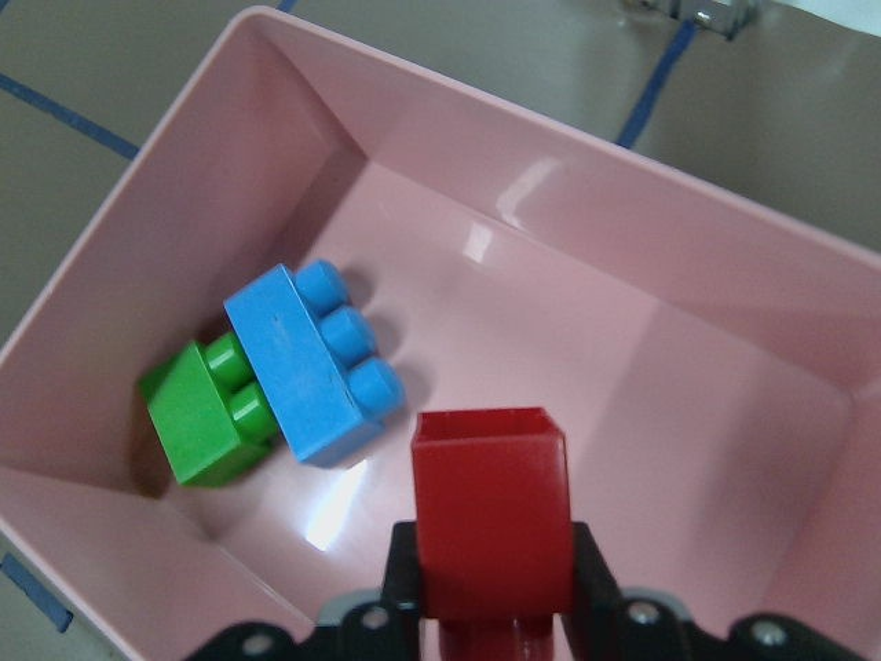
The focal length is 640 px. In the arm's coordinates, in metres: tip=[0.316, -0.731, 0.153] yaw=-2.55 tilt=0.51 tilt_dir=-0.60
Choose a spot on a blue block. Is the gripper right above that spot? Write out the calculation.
Blue block: at (307, 343)
Where the gripper would land: (538, 564)
Gap right in the picture ~ -0.103 m
Gap up in the picture ~ 0.104 m
Picture right, in the arm's axes = (cos(yaw), sin(yaw)) = (cos(-2.55), sin(-2.55)) = (-0.830, -0.558)
Picture up, in the arm's axes = (-sin(yaw), cos(yaw)) = (0.558, -0.830)
Move = gap right * picture right + gap up * picture up = -0.103 * (-0.830, -0.558) + 0.104 * (0.558, -0.830) = (0.144, -0.029) m
New position = tip + move = (0.316, -0.731) + (0.144, -0.029) = (0.460, -0.760) m
Length of the move = sqrt(0.144**2 + (-0.029)**2) = 0.147 m
Lined up (within 0.02 m)? 0.147 >= 0.02, so no
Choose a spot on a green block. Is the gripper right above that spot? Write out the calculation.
Green block: at (215, 426)
Where the gripper would land: (538, 564)
Gap right in the picture ~ -0.151 m
Gap up in the picture ~ 0.067 m
Picture right, in the arm's axes = (cos(yaw), sin(yaw)) = (cos(-2.55), sin(-2.55)) = (-0.830, -0.558)
Picture up, in the arm's axes = (-sin(yaw), cos(yaw)) = (0.558, -0.830)
Move = gap right * picture right + gap up * picture up = -0.151 * (-0.830, -0.558) + 0.067 * (0.558, -0.830) = (0.163, 0.029) m
New position = tip + move = (0.316, -0.731) + (0.163, 0.029) = (0.479, -0.702) m
Length of the move = sqrt(0.163**2 + 0.029**2) = 0.166 m
Lined up (within 0.02 m)? 0.166 >= 0.02, so no
